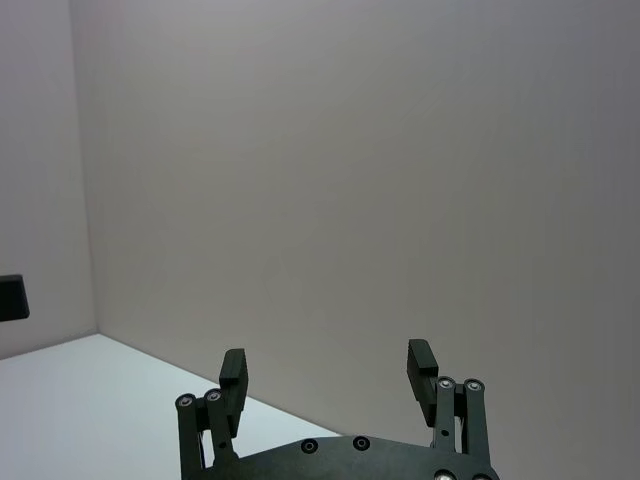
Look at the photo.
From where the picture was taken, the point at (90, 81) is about 70.4 cm away.
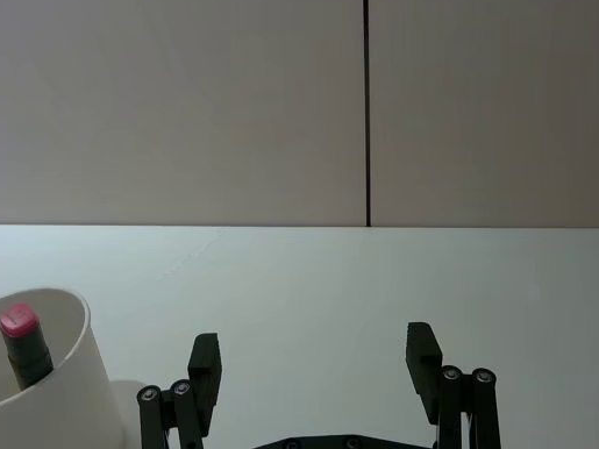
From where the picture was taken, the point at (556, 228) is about 47.7 cm away.
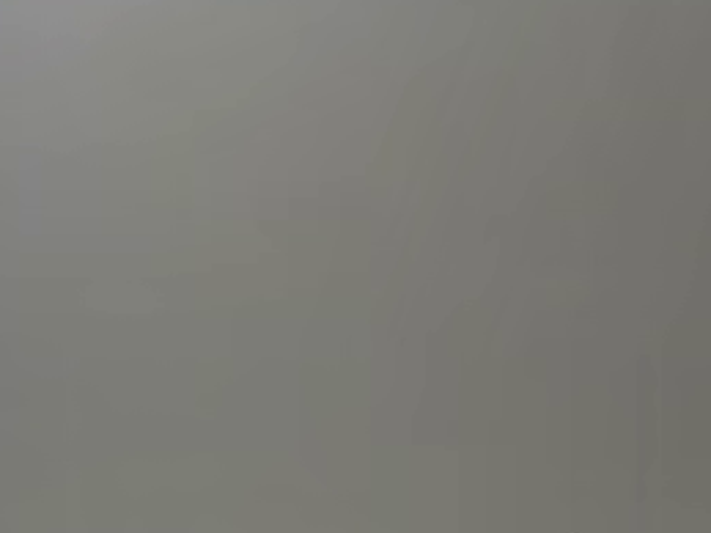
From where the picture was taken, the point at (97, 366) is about 62.0 cm away.
